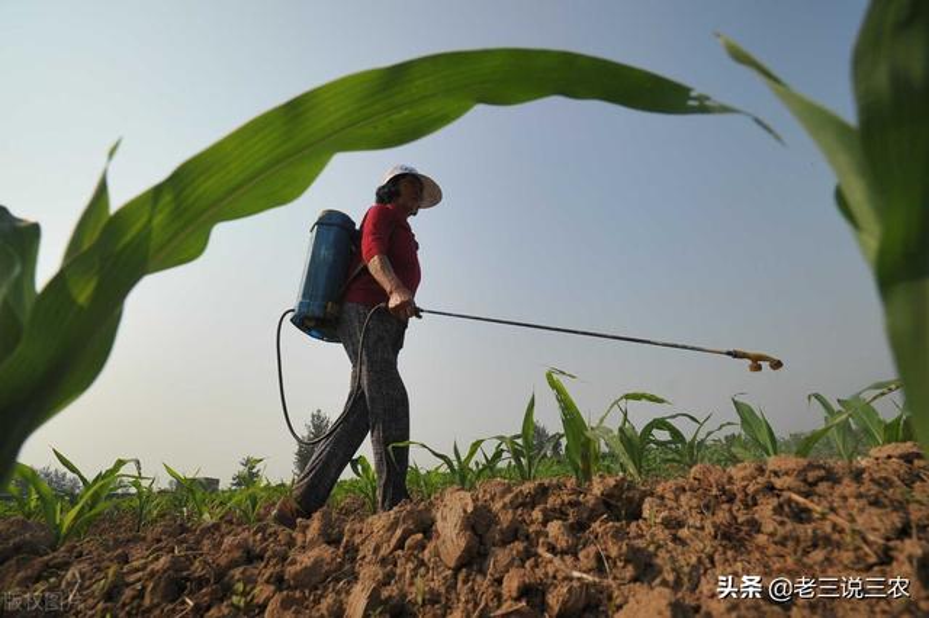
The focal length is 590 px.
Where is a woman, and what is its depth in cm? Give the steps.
Position in the image: (378, 351)
Edges: (293, 525), (410, 169)
Size in pixels = √((410 - 293)² + (525 - 169)²) = 375 px
Actual size ≈ 161.4 cm
Depth = focal length · actual size / size in pixels = 590 · 161.4 / 375 = 253.9 cm
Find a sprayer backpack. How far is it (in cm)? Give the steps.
Position in the image: (327, 274)
Edges: (312, 335), (340, 212)
Size in pixels = √((340 - 312)² + (335 - 212)²) = 126 px
Actual size ≈ 59.2 cm
Depth = focal length · actual size / size in pixels = 590 · 59.2 / 126 = 277.2 cm
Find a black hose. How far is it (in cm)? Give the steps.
Position in the image: (353, 388)
Edges: (296, 440), (376, 305)
Size in pixels = √((376 - 296)² + (440 - 305)²) = 157 px
Actual size ≈ 68.6 cm
Depth = focal length · actual size / size in pixels = 590 · 68.6 / 157 = 257.8 cm
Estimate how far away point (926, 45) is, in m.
0.955
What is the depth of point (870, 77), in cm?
97.3
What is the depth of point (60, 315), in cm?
116.1
